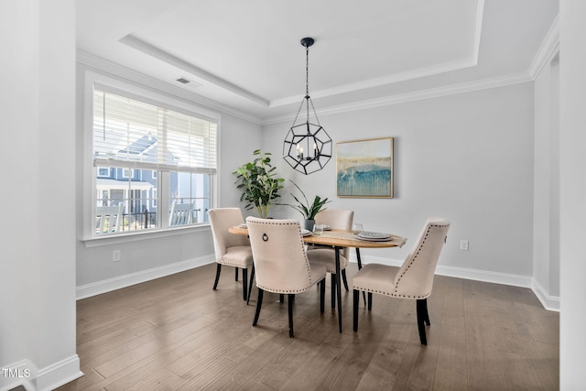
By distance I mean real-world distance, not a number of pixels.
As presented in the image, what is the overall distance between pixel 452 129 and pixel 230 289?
11.5 ft

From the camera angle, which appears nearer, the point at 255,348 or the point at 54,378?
the point at 54,378

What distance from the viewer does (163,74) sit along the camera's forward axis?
11.0 feet

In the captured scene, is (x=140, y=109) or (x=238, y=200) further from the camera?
(x=238, y=200)

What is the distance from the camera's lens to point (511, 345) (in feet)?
6.79

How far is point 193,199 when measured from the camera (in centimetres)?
421

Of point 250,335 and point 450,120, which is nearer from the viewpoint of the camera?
point 250,335

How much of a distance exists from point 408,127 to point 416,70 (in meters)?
0.82

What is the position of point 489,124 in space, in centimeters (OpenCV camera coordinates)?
(248, -89, 353)

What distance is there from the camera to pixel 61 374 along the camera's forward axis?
1607 millimetres

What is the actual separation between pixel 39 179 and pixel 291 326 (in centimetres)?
188

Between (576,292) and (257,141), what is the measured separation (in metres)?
4.88

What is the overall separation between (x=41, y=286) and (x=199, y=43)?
2.43 m

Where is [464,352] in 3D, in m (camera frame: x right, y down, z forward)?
(1.22, 1.12, 1.98)

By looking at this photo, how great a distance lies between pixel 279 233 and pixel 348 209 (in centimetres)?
263

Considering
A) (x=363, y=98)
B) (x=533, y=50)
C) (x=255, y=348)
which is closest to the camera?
(x=255, y=348)

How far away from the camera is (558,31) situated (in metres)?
2.34

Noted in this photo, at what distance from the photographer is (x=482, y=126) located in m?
3.56

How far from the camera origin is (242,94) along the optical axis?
409cm

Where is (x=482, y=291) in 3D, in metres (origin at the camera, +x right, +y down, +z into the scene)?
(2.17, 1.10, 3.20)

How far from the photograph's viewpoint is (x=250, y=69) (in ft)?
11.2

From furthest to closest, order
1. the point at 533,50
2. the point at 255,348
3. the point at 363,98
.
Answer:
the point at 363,98
the point at 533,50
the point at 255,348

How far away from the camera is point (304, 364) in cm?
183
